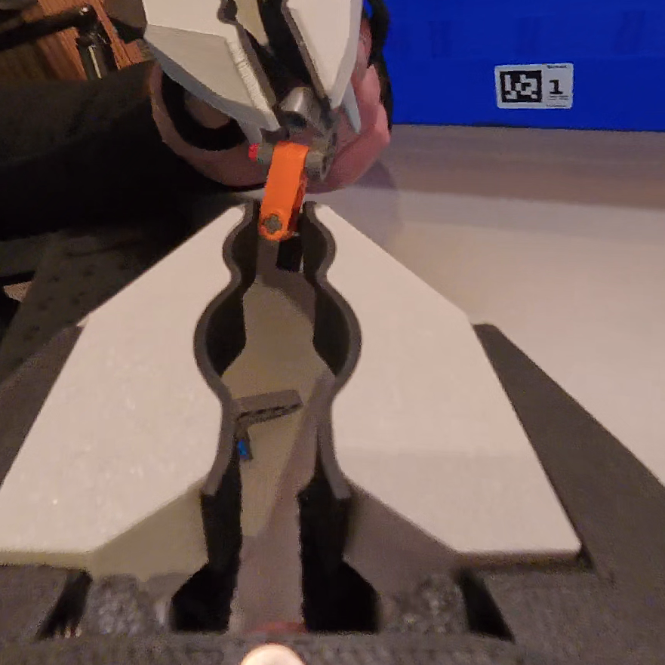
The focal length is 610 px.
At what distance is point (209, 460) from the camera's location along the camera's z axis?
2.89 inches

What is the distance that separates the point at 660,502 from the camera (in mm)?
75

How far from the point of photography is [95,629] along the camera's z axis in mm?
58

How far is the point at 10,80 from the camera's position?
595mm

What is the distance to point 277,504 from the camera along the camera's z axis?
266 mm

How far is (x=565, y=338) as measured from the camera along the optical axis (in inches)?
11.19

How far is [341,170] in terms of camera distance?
0.26 metres

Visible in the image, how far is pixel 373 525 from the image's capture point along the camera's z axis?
0.07 meters

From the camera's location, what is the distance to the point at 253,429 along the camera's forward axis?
0.29 meters
